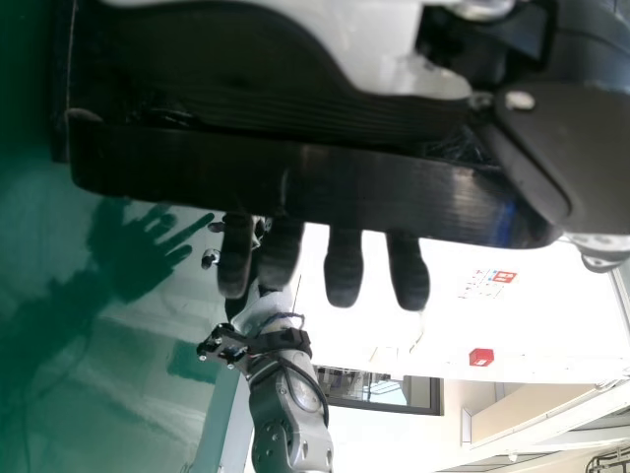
- the surface at 75,330 camera range (inches): 8
- depth at the surface at 37,400 (inches): 6
- the surface at 269,376 z-depth (inches): 11
- estimated depth of the surface at 431,313 (inches): 48
